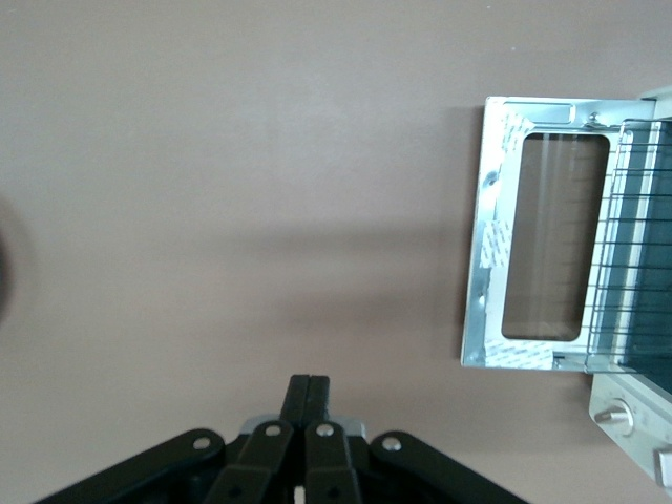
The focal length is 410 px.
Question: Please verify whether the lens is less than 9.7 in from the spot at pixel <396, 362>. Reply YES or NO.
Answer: NO.

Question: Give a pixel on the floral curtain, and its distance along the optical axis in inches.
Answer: No floral curtain in view, so I can't say.

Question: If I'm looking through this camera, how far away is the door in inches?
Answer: Approximately 16.7 in.

